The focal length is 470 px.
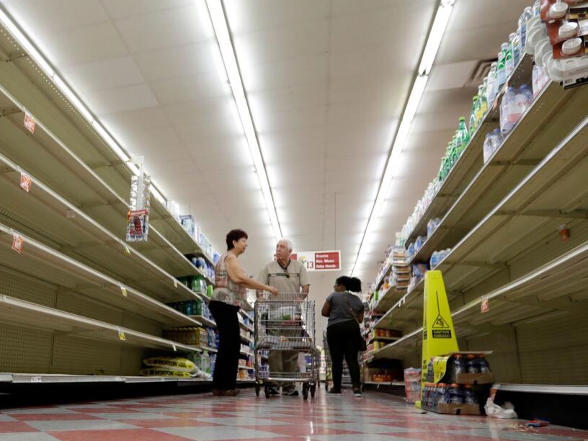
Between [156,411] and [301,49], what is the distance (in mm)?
4151

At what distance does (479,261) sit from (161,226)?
372 cm

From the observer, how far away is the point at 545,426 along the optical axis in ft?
7.37

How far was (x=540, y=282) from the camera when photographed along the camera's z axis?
2.42 metres

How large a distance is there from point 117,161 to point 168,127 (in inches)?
114

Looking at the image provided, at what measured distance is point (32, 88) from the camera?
10.0ft

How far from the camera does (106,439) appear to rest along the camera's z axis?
148 cm

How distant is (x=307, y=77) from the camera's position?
19.6 ft

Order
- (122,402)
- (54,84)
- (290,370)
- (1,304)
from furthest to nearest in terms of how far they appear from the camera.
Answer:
(290,370) > (122,402) > (54,84) > (1,304)

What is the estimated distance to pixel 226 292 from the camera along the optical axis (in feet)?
16.0

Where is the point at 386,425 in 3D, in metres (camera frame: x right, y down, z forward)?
(0.42, 0.95, 2.23)

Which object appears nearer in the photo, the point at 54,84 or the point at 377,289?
the point at 54,84

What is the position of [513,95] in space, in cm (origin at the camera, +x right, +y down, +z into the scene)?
(127, -73, 283)

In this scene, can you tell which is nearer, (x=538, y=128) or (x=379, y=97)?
(x=538, y=128)

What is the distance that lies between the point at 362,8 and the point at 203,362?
4.95 meters

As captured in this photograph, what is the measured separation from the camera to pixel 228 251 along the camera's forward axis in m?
5.13

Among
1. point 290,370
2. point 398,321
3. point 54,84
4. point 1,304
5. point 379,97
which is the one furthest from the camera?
point 398,321

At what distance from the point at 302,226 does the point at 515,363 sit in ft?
28.0

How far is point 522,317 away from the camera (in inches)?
146

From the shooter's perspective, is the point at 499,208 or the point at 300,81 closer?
the point at 499,208

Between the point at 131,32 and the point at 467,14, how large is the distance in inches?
139

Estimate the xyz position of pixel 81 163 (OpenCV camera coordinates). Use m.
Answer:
(-1.54, -0.41, 3.34)

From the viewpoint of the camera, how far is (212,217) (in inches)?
448
